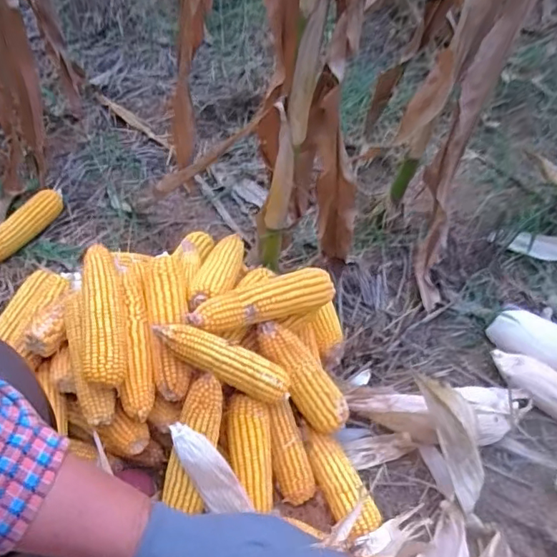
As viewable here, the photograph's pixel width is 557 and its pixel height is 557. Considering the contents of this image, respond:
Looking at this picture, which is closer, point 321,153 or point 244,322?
point 244,322

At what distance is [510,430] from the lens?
0.890 meters

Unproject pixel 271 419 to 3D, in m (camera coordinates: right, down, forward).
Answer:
(-0.012, 0.205, 0.753)

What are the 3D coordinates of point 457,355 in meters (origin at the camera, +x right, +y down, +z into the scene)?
(0.328, 0.143, 0.997)

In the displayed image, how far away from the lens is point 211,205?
3.614 feet

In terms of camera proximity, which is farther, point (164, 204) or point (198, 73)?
point (198, 73)

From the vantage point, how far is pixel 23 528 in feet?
0.914

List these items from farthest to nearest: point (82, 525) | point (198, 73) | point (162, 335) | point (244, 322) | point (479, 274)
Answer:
point (198, 73) > point (479, 274) > point (244, 322) > point (162, 335) > point (82, 525)

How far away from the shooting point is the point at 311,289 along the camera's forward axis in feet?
2.534

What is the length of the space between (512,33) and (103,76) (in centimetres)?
99.2

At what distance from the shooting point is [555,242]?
1110mm

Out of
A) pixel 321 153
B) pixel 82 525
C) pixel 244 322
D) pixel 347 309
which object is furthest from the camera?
pixel 347 309

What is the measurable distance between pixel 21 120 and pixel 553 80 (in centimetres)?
138.4

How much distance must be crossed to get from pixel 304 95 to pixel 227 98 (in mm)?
739

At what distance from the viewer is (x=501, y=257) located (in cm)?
114.4

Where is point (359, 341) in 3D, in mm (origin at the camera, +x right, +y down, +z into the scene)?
(136, 109, 911)

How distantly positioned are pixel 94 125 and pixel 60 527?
1152mm

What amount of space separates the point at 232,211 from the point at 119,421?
56.4cm

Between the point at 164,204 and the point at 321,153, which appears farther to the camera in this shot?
the point at 164,204

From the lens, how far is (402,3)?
5.289ft

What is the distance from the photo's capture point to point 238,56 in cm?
154.3

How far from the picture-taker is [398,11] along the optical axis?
1.617 meters

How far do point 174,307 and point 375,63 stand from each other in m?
1.030
